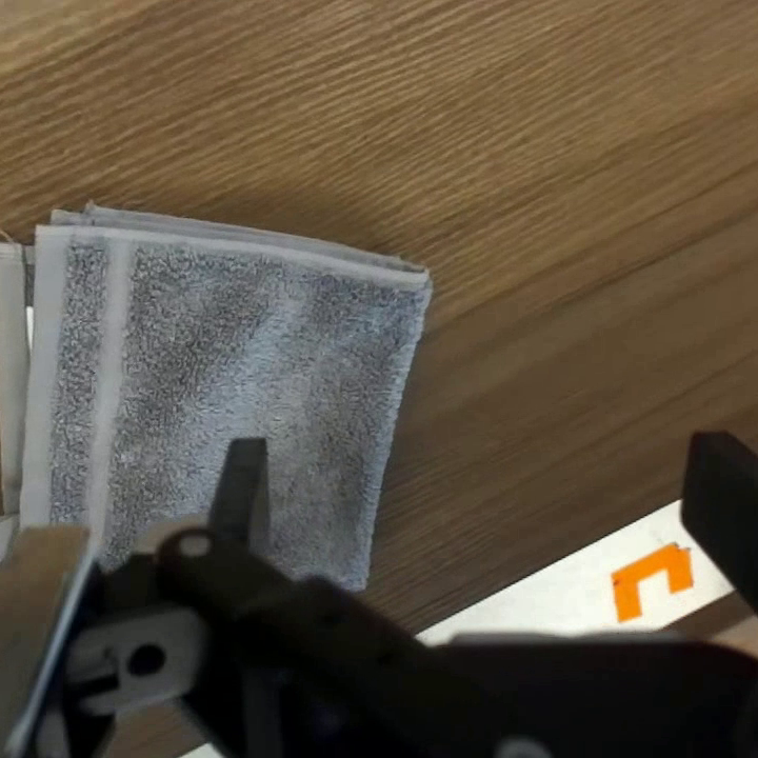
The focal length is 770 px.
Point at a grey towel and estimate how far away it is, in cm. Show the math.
Pixel: (225, 333)
Endpoints: (30, 379), (394, 421)
Size in pixels = √((394 − 30)² + (421 − 379)²) = 366 px
Actual size ≈ 16.0 cm
Distance = focal length × actual size / size in pixels = 770 × 16.0 / 366 = 33.7 cm
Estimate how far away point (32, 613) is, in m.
0.097
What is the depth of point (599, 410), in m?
0.404
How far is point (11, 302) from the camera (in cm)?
33.0
